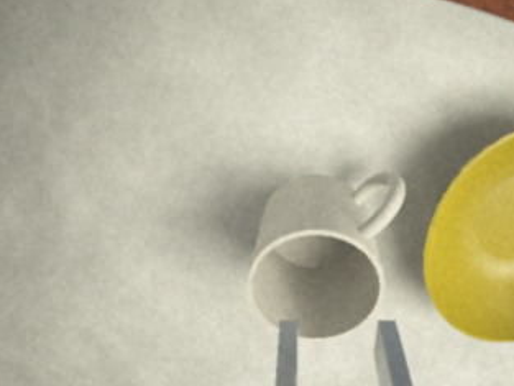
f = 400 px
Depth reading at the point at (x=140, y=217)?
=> about 12.9 inches
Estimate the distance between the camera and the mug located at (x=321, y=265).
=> about 12.6 inches
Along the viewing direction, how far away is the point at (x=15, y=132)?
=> about 12.2 inches
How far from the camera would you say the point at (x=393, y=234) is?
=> about 12.0 inches
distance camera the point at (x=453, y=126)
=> about 10.5 inches
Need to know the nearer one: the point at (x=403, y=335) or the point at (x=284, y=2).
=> the point at (x=284, y=2)
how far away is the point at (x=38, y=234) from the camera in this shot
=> about 13.7 inches
